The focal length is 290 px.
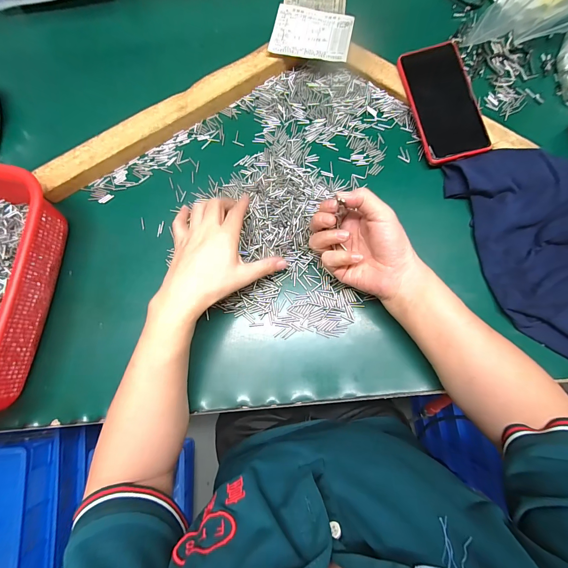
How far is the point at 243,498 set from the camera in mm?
233

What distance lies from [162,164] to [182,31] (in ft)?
0.785

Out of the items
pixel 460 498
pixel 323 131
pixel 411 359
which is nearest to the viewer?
pixel 460 498

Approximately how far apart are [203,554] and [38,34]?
73.8 centimetres

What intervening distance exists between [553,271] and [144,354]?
451 mm

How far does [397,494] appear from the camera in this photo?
20.5cm

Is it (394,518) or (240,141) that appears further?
(240,141)

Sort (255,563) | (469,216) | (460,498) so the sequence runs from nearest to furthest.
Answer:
(255,563) < (460,498) < (469,216)

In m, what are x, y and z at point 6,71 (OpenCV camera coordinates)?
(-0.443, -0.339, 0.457)

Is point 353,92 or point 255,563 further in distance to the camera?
point 353,92

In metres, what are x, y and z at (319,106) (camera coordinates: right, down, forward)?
(0.051, -0.251, 0.404)

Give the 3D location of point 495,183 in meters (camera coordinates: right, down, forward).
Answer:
(0.252, -0.120, 0.341)

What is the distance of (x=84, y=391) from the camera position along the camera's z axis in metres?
0.331

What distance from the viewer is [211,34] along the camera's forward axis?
0.453 m

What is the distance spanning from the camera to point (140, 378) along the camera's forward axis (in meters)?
0.272

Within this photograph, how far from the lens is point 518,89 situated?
1.298 feet

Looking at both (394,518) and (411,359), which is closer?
(394,518)

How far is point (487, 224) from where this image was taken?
1.118ft

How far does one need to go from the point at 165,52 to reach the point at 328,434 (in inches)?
23.36

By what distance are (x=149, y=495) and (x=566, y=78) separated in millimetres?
704

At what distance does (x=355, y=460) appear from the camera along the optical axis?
0.242 metres

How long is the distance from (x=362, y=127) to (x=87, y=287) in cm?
41.7

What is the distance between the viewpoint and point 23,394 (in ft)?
1.079
